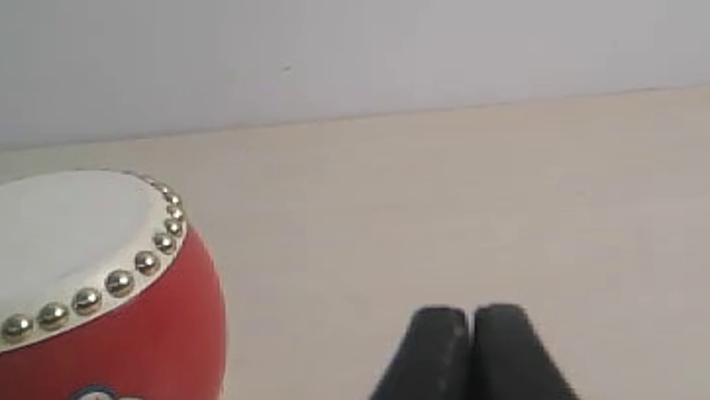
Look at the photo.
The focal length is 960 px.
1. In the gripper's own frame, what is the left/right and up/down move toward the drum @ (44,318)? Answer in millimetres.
Move the gripper 145 mm left and 114 mm down.
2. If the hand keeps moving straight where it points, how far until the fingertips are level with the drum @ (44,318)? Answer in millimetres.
Close to 194 mm.
